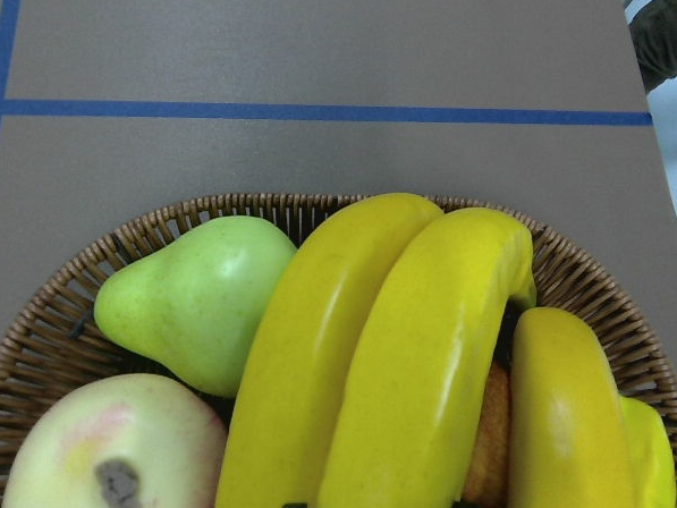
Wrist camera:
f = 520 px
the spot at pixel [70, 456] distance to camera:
17.9 centimetres.
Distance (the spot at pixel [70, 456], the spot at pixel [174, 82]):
21.6 centimetres.
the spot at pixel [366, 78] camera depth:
33.2 centimetres.
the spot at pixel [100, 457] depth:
17.9 centimetres.
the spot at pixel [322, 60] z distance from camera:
33.0 centimetres.
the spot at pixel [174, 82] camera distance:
31.0 centimetres.
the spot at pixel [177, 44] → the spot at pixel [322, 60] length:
9.0 centimetres.
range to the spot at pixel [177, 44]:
31.7 centimetres.
